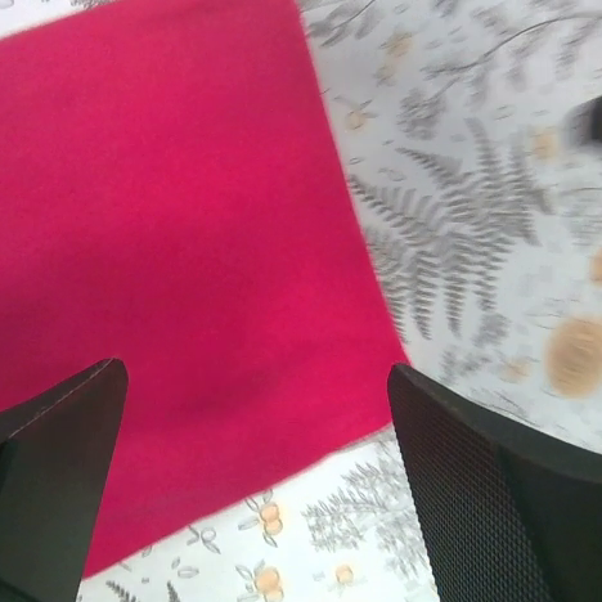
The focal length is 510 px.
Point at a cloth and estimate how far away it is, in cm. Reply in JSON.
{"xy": [111, 180], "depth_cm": 20.6}
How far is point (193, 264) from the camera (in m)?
0.22
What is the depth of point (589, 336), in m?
0.29
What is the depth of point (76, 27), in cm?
19.9
